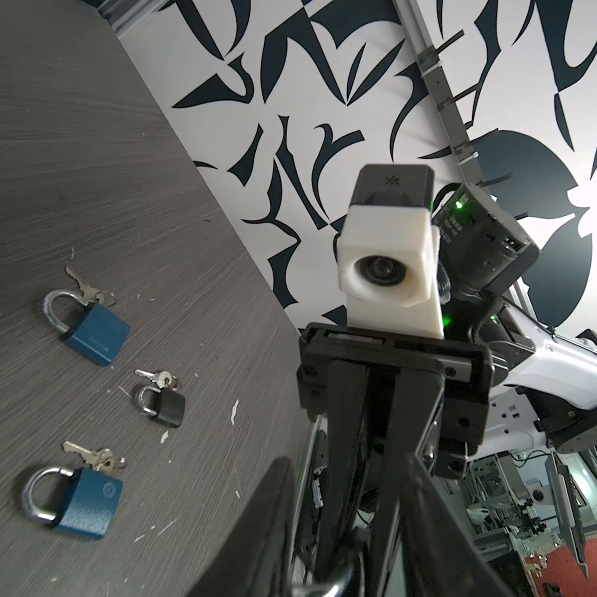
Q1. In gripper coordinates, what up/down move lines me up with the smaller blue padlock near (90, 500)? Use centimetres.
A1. down: 15 cm

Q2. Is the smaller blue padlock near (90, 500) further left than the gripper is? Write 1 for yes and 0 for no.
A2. 1

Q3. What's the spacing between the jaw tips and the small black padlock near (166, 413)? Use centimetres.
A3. roughly 30 cm

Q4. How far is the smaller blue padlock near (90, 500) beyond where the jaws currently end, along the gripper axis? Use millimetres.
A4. roughly 92 mm

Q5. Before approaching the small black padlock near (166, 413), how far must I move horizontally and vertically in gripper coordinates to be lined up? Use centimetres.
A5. left: 17 cm and down: 17 cm

